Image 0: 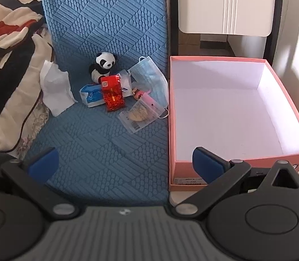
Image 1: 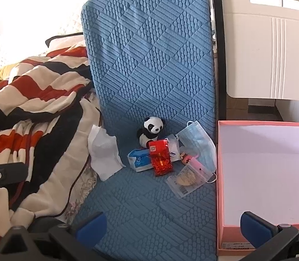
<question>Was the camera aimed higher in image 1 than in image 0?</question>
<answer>yes</answer>
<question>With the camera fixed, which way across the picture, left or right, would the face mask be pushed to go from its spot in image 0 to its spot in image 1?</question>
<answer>right</answer>
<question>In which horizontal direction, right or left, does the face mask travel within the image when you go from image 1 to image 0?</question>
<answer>left</answer>
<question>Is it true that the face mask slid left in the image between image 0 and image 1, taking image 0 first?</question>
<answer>no</answer>
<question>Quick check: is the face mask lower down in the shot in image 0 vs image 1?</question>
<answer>no</answer>
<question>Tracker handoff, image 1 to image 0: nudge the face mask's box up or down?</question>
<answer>up</answer>
